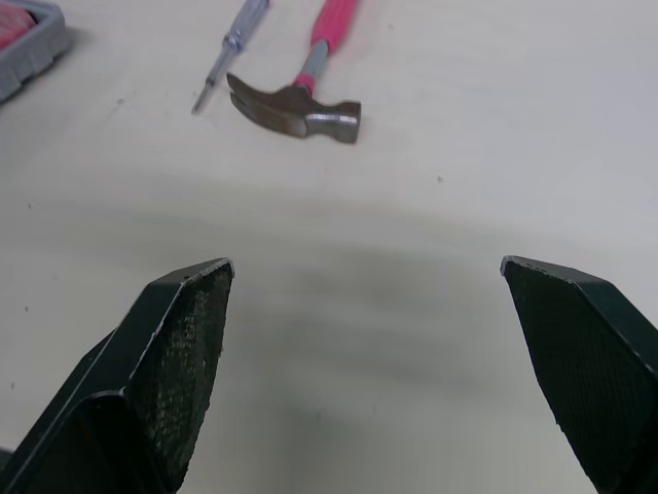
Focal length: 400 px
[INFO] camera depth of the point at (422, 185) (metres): 0.178
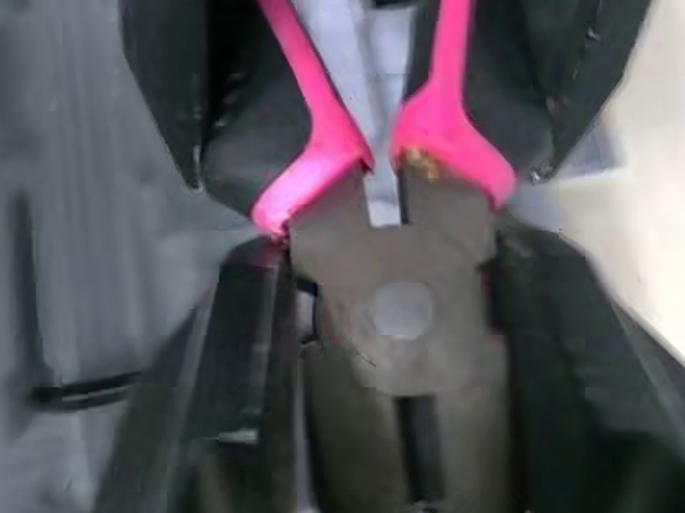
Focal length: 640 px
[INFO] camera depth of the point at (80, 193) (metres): 0.174
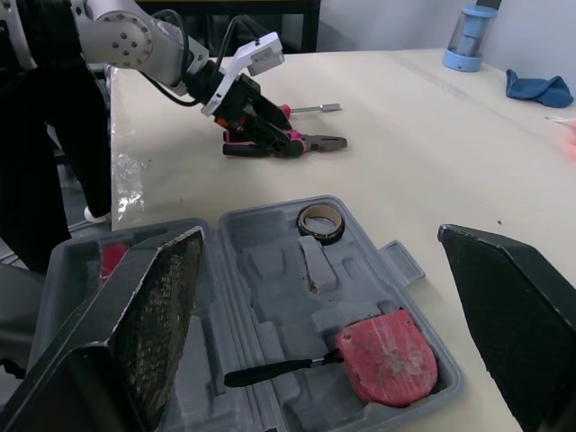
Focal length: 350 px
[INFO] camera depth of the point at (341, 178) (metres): 0.397
